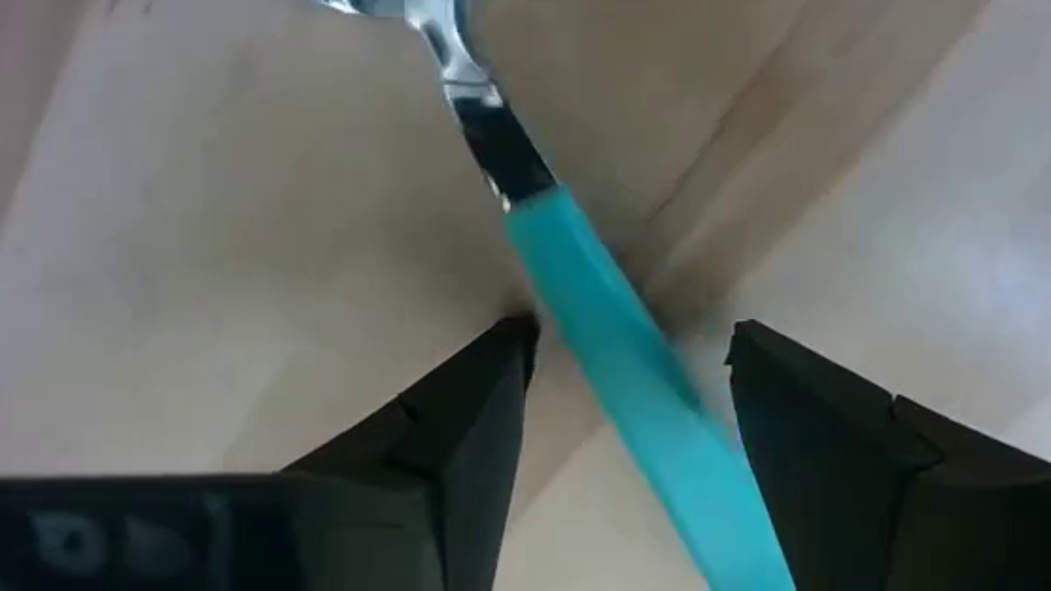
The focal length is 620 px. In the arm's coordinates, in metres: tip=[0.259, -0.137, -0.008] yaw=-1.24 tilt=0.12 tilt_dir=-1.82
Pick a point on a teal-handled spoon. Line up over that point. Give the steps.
Teal-handled spoon: pixel (547, 270)
Spot straight below the gripper: (643, 357)
Gap right in the image ≈ -0.016 m
Gap up in the image ≈ 0.017 m
Image right, in the arm's axes = (cos(yaw), sin(yaw)) = (cos(-1.24), sin(-1.24)) = (0.325, -0.946)
Image up, in the arm's axes = (-sin(yaw), cos(yaw)) = (0.946, 0.325)
Move = gap right × image right + gap up × image up = -0.016 × (0.325, -0.946) + 0.017 × (0.946, 0.325) = (0.011, 0.021) m
Goal = tip + move = (0.259, -0.137) + (0.011, 0.021) = (0.270, -0.116) m
Length of the move = √(0.011² + 0.021²) = 0.024 m
Lined up already (within 0.02 m)? 0.024 ≥ 0.02, so no
